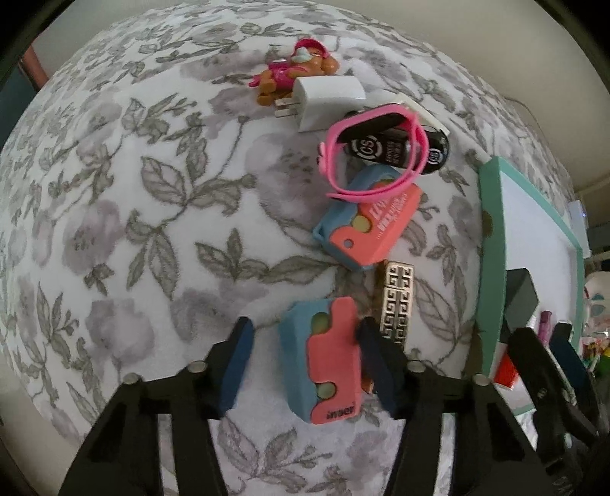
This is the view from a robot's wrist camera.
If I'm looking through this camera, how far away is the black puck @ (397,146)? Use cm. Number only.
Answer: 12.0
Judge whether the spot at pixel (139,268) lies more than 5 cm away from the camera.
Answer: yes
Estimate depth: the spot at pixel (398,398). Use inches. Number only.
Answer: 2.5
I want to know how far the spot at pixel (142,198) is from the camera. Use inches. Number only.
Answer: 5.2
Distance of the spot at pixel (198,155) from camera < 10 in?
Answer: yes
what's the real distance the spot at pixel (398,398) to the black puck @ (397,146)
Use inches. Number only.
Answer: 5.1
